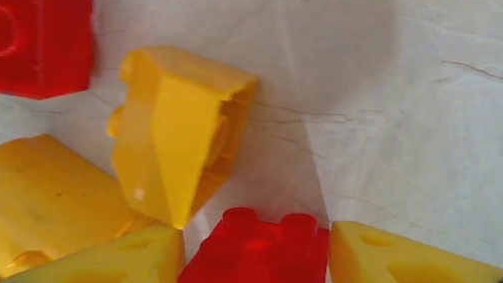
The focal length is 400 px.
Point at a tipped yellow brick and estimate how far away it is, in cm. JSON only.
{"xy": [185, 127], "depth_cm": 8.0}
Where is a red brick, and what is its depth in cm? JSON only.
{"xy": [17, 30], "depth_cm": 9.7}
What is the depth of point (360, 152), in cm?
10.2
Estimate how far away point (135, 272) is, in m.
0.07
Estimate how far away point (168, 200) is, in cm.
8.3
